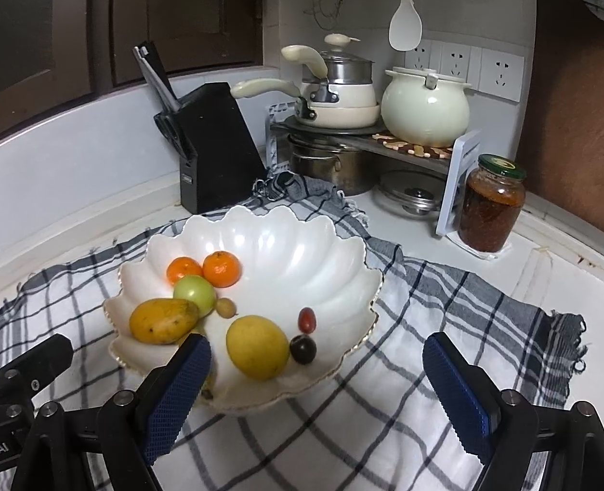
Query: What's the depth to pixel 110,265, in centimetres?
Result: Around 40.2 centimetres.
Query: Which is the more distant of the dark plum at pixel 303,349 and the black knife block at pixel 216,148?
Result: It's the black knife block.
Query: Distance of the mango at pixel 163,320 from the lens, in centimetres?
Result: Roughly 25.1 centimetres from the viewpoint.
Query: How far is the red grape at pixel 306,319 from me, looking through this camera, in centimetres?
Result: Its depth is about 29.7 centimetres.
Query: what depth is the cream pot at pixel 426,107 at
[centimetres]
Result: It's about 40.2 centimetres away.
